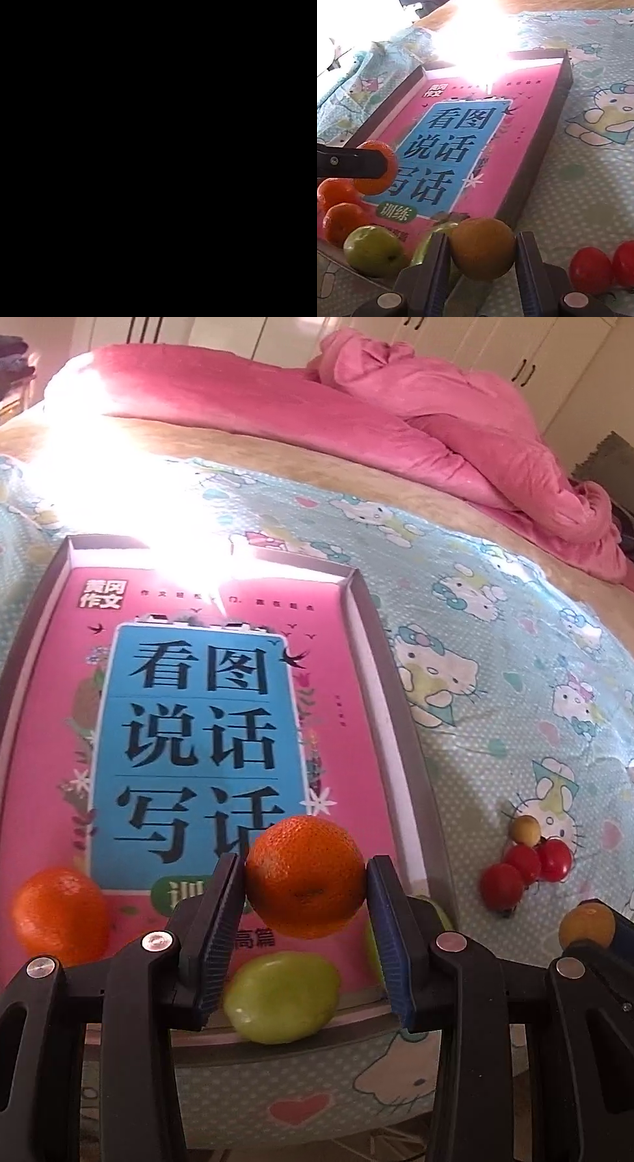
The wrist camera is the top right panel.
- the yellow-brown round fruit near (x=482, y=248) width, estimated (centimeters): 2.4
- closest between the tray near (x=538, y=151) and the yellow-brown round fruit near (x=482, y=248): yellow-brown round fruit
